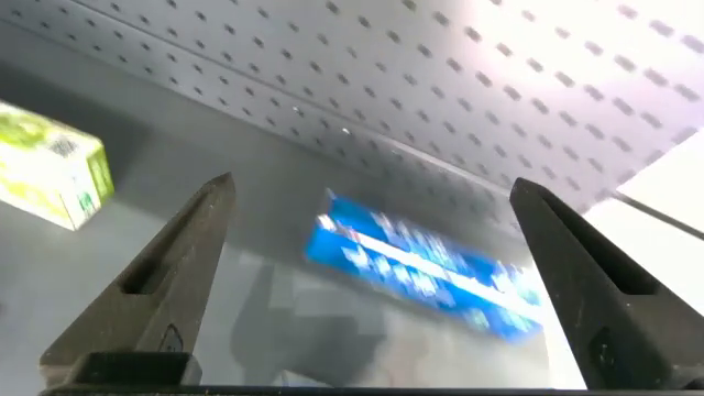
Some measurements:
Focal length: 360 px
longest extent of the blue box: 19.1 centimeters.
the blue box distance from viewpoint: 25.2 centimeters.
